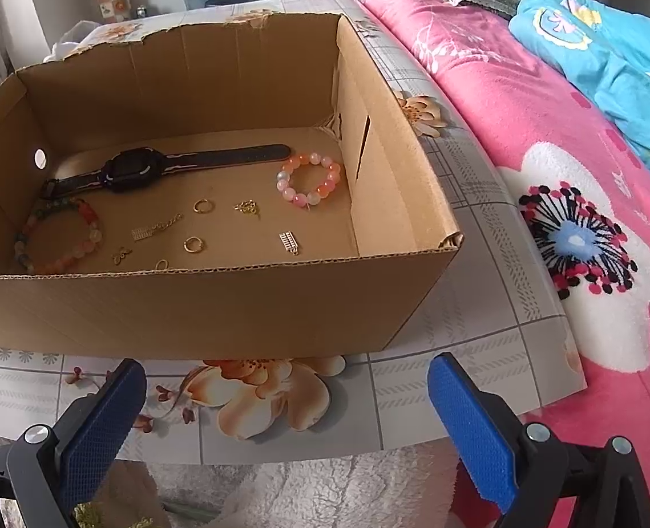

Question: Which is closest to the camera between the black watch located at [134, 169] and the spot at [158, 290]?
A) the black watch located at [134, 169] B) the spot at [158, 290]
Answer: B)

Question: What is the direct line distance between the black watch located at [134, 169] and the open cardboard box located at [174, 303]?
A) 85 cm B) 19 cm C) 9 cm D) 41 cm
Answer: B)

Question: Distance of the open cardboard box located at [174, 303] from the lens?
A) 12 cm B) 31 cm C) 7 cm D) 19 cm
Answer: A)

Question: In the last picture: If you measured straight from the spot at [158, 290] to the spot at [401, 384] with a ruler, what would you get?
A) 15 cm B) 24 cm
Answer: A)

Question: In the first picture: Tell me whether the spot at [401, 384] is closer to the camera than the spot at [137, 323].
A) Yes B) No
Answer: B)

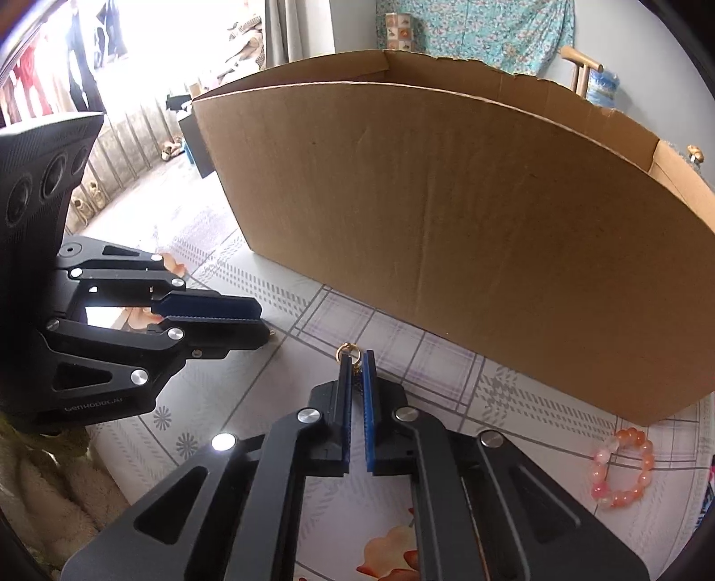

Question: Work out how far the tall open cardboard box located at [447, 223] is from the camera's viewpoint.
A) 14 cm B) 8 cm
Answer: B)

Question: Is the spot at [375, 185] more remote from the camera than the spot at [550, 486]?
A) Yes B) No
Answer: A)

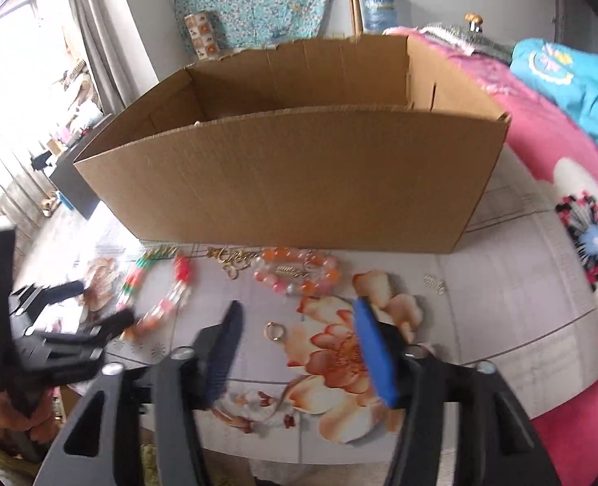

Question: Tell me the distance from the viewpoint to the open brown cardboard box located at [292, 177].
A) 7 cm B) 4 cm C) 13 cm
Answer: C)

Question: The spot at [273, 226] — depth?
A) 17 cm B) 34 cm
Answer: A)

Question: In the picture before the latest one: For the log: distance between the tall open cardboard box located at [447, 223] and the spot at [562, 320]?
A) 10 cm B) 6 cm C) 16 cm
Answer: B)

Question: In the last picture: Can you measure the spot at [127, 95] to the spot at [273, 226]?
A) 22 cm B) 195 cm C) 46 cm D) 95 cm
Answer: B)

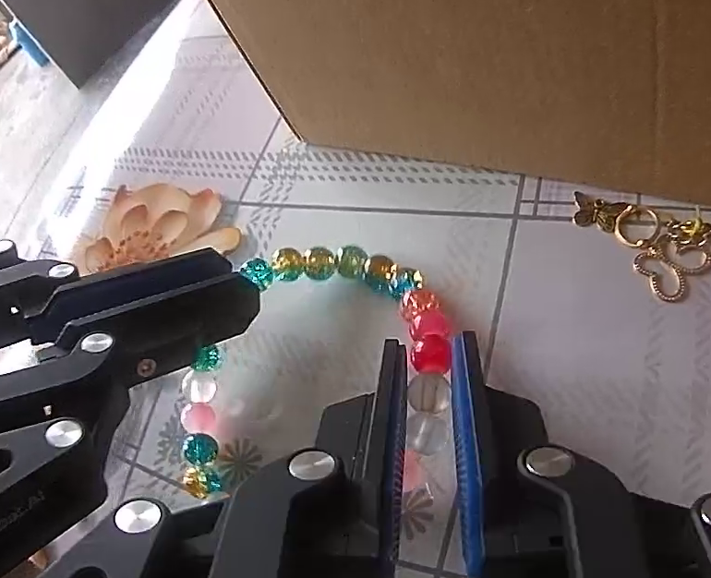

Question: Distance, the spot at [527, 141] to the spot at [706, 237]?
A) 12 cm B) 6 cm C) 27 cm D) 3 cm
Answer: B)

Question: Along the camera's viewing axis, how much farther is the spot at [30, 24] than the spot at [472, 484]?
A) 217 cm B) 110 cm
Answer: B)

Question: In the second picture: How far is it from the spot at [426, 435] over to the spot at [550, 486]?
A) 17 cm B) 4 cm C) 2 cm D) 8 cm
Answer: B)

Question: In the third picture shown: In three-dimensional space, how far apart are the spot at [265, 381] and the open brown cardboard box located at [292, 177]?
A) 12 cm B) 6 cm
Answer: A)

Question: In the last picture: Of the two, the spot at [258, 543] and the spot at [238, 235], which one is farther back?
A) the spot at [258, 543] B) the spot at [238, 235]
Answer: B)

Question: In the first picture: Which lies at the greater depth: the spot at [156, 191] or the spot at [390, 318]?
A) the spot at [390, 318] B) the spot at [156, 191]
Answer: B)

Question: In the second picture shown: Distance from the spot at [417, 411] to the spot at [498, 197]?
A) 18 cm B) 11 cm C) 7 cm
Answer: C)

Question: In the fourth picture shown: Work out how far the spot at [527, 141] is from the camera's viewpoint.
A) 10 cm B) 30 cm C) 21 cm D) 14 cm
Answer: D)

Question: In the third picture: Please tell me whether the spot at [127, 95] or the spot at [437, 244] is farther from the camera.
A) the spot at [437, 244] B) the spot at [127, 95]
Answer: B)

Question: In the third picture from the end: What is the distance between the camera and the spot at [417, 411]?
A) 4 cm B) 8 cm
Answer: B)

